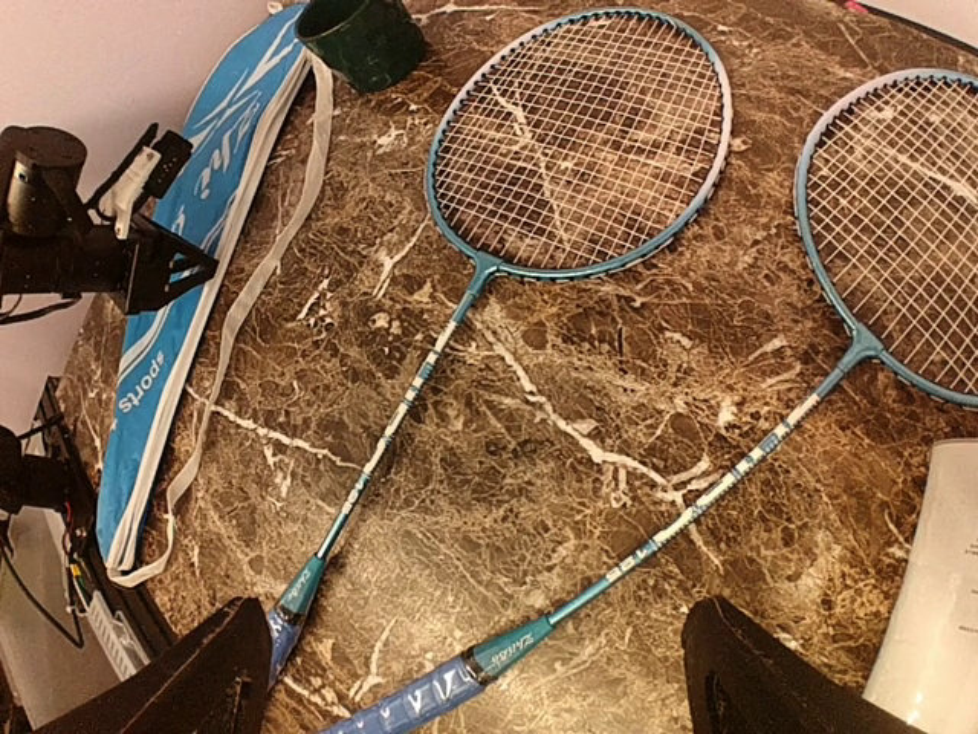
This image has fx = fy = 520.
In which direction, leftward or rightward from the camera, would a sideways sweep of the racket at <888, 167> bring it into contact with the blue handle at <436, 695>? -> Leftward.
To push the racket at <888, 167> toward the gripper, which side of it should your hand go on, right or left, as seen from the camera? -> Right.
